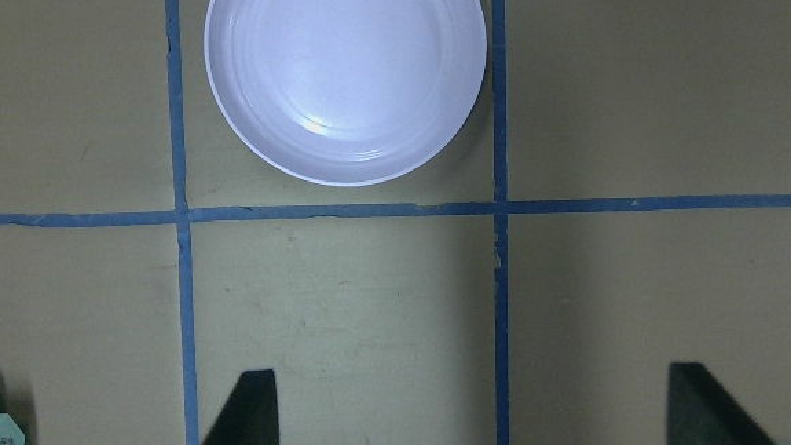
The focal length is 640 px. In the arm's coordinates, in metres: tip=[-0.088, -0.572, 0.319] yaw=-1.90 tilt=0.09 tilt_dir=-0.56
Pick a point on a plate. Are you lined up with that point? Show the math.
Plate: pixel (347, 25)
Spot straight below the gripper: (430, 217)
Gap right in the image ≈ -0.059 m
Gap up in the image ≈ 0.145 m
Image right, in the arm's axes = (cos(yaw), sin(yaw)) = (cos(-1.90), sin(-1.90)) = (-0.323, -0.946)
Image up, in the arm's axes = (-sin(yaw), cos(yaw)) = (0.946, -0.323)
Move = gap right × image right + gap up × image up = -0.059 × (-0.323, -0.946) + 0.145 × (0.946, -0.323) = (0.156, 0.009) m
Target = tip + move = (-0.088, -0.572) + (0.156, 0.009) = (0.068, -0.563) m
Distance to move = √(0.156² + 0.009²) = 0.156 m
Lined up (within 0.02 m)? 0.156 ≥ 0.02, so no
